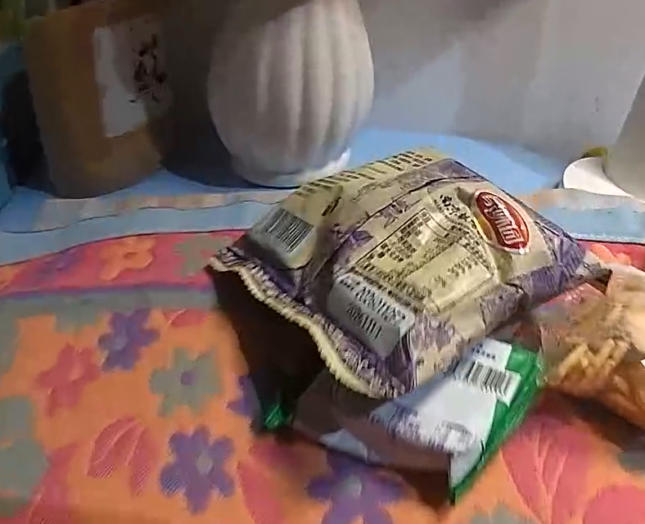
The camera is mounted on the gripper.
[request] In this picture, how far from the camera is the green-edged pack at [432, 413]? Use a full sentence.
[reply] The camera's distance to the green-edged pack at [432, 413] comes out to 13.9 cm.
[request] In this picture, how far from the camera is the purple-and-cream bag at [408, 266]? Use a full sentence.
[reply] The camera's distance to the purple-and-cream bag at [408, 266] comes out to 15.3 cm.
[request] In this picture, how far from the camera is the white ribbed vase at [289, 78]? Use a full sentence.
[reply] The camera's distance to the white ribbed vase at [289, 78] comes out to 24.7 cm.
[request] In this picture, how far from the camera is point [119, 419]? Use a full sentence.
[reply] The camera's distance to point [119, 419] comes out to 16.0 cm.
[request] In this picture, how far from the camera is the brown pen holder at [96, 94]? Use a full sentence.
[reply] The camera's distance to the brown pen holder at [96, 94] comes out to 26.6 cm.
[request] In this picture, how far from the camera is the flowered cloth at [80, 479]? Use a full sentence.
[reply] The camera's distance to the flowered cloth at [80, 479] comes out to 14.2 cm.
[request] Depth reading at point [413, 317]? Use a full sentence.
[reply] In this image, the depth of point [413, 317] is roughly 13.7 cm.
